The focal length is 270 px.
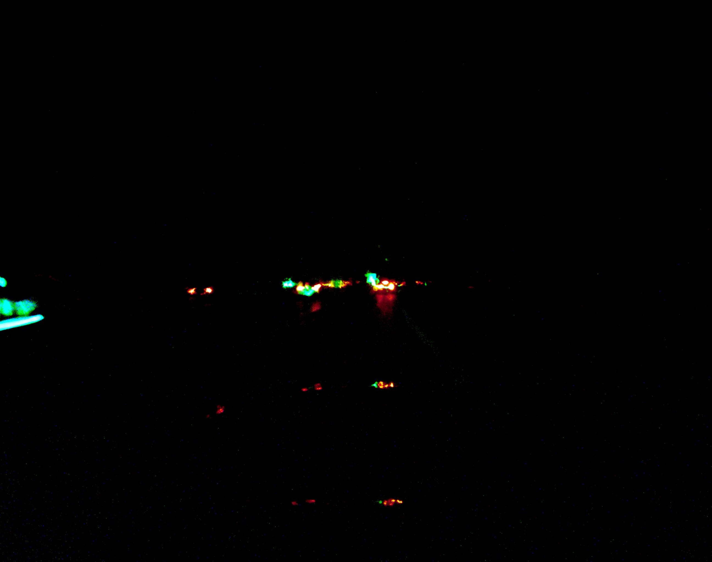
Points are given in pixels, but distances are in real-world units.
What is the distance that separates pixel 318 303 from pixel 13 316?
13989 mm

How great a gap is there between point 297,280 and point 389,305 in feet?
28.3

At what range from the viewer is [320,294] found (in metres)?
21.7

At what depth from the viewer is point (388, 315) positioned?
1162cm

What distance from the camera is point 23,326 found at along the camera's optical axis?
9.46 meters

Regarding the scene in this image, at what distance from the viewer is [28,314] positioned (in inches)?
474

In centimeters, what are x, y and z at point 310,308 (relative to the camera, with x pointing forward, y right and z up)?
(1506, -286, -164)

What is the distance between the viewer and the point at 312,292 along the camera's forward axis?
21529 mm

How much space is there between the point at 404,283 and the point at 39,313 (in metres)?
48.8

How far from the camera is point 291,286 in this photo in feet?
70.8

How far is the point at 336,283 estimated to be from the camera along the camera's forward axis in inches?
2166

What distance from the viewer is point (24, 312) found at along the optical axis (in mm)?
11970

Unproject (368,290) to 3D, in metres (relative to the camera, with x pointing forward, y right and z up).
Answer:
(68.88, 2.03, -2.78)

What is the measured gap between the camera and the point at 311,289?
21.6 meters

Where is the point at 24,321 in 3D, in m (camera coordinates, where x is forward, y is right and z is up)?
(11.41, -14.41, -1.77)
